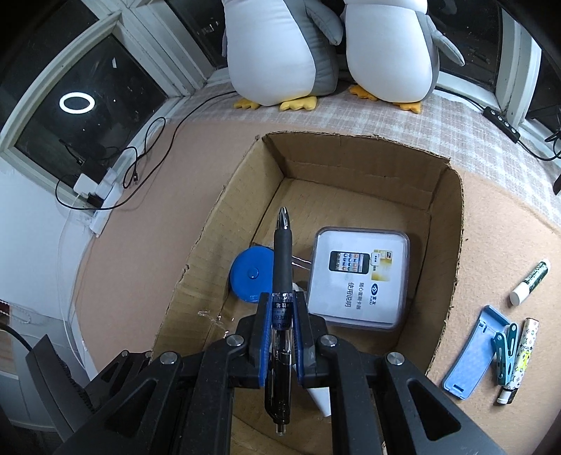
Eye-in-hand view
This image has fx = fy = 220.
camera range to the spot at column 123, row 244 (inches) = 12.2
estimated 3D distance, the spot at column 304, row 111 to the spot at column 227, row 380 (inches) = 12.5
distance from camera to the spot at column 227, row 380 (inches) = 2.2
